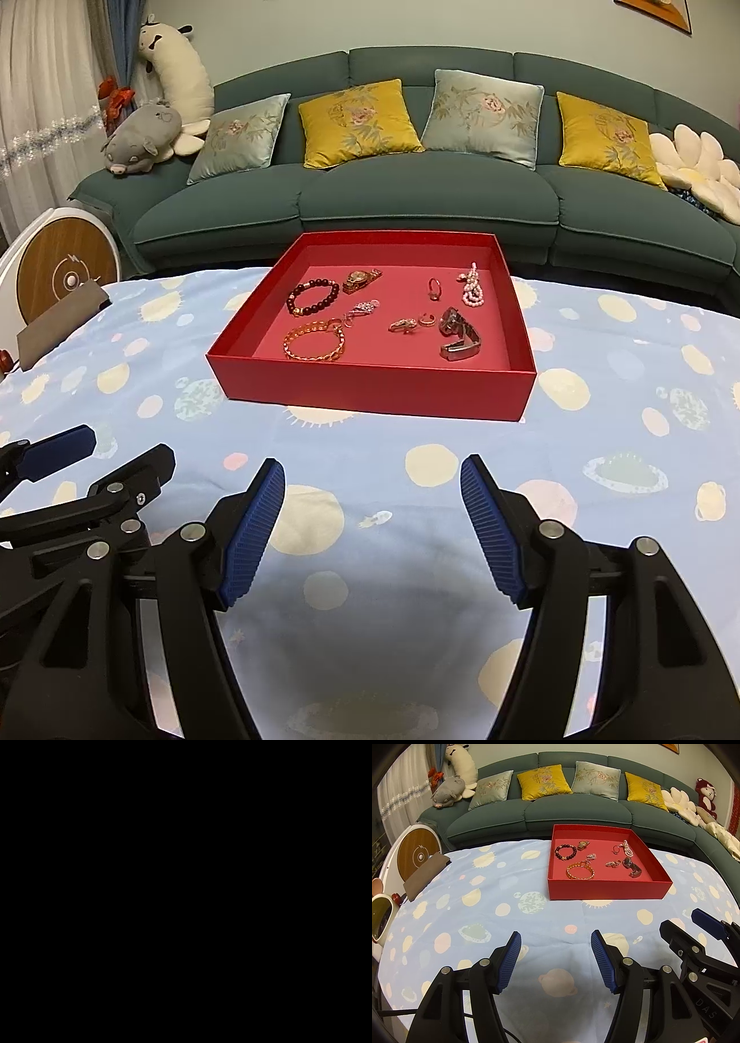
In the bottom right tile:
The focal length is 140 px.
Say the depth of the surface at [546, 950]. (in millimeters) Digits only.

196

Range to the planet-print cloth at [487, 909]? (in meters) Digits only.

0.247

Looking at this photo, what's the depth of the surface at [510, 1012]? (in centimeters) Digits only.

13.5

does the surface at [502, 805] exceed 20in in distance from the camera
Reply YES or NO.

YES.

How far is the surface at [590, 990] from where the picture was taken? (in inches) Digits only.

6.1

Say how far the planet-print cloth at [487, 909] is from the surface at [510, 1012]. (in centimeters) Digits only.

18.5

